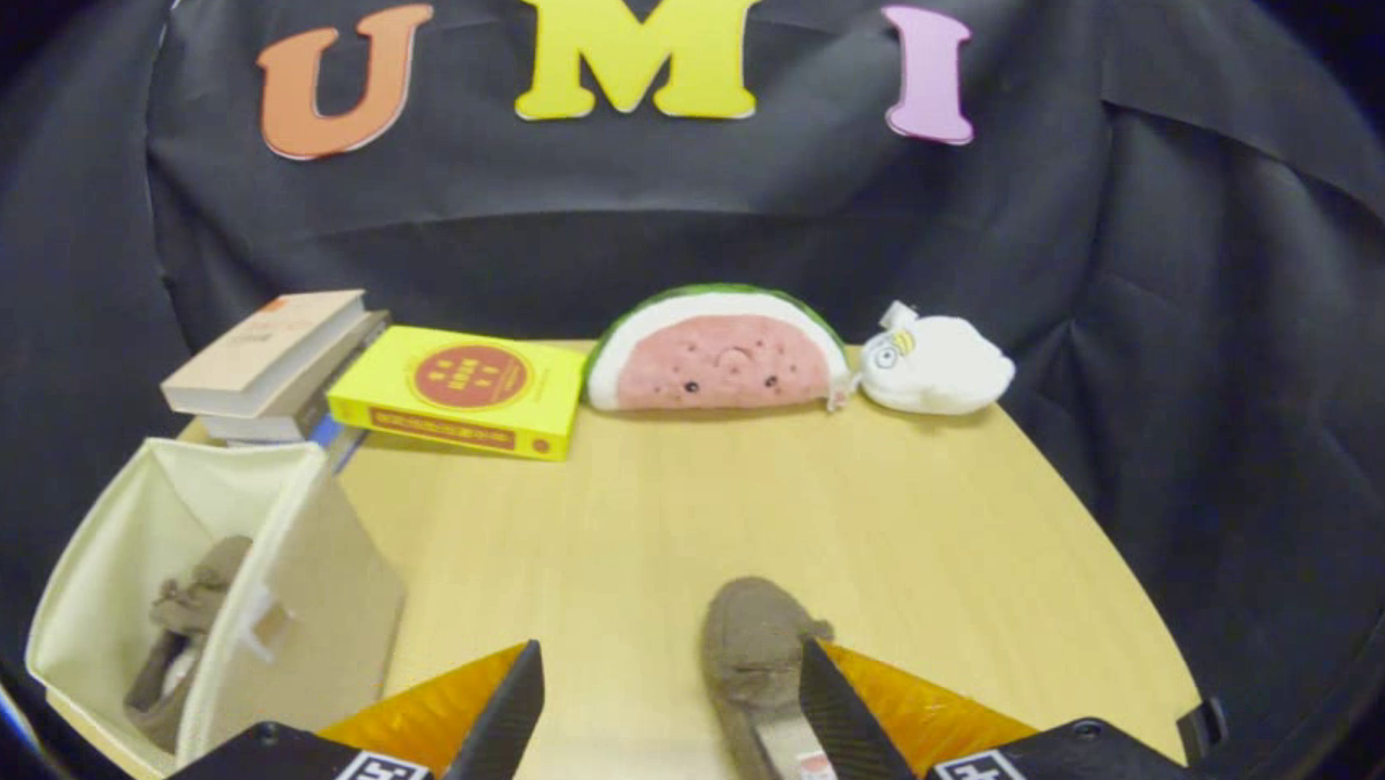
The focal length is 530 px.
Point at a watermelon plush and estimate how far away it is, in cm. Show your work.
Pixel: (725, 345)
Edges: (595, 348), (841, 344)
Size in pixels = sqrt((841 - 595)^2 + (348 - 344)^2) = 246 px
True size ≈ 28.6 cm
Distance from the camera = focal length * true size / size in pixels = 530 * 28.6 / 246 = 61.6 cm
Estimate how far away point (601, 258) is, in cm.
79.3
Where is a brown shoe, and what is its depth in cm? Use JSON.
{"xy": [754, 630], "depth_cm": 28.4}
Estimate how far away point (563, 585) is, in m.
0.394
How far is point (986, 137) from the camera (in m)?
0.674
